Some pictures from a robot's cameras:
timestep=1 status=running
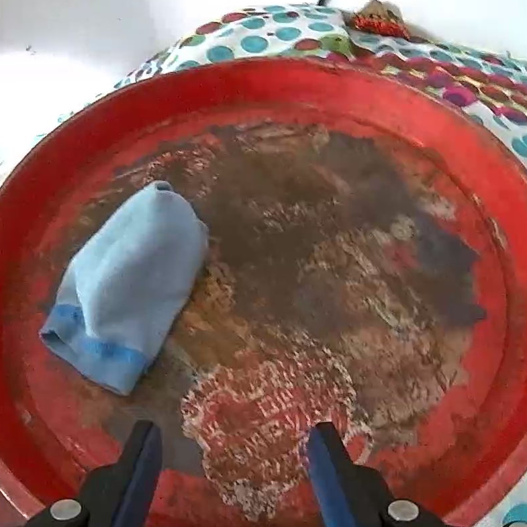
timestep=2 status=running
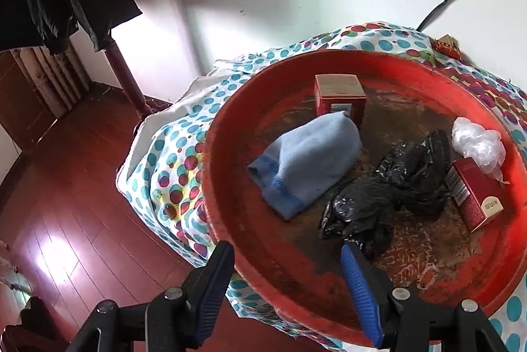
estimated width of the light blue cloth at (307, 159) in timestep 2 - 0.060 metres
